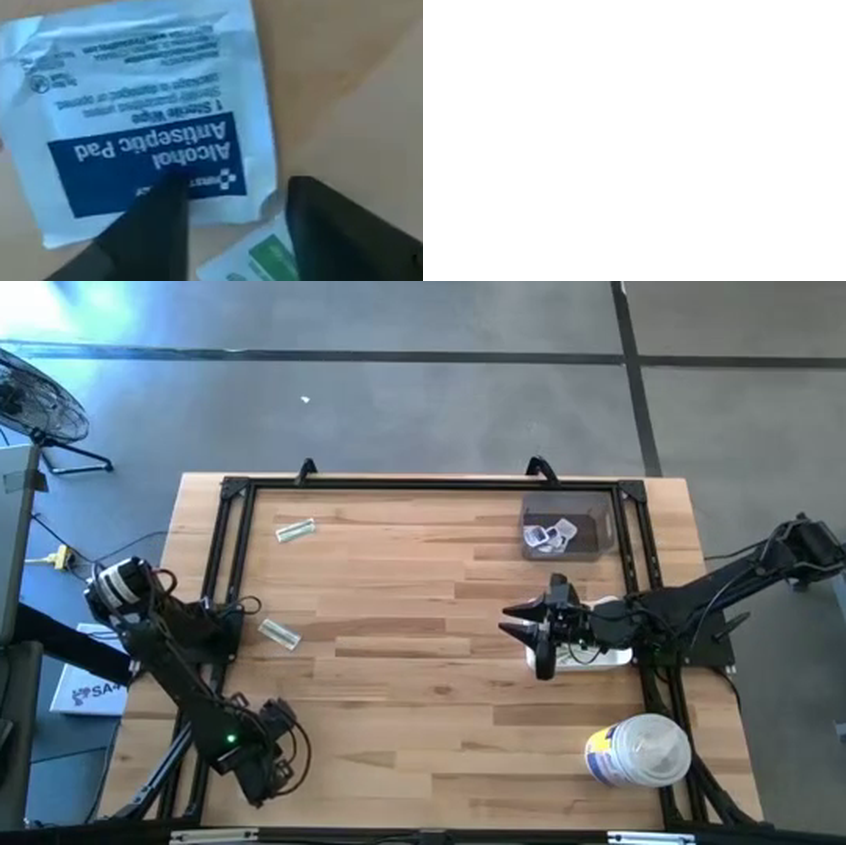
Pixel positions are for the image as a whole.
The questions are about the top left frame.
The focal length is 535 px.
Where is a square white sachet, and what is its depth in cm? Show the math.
Location: (132, 112)
Edges: (7, 146), (267, 93)
Apparent size = √((267 − 7)² + (146 − 93)²) = 265 px
True size ≈ 5.3 cm
Distance from the camera = focal length × true size / apparent size = 535 × 5.3 / 265 = 10.7 cm
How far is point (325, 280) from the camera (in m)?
0.086
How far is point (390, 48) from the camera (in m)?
0.095
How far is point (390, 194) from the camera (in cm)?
10.7
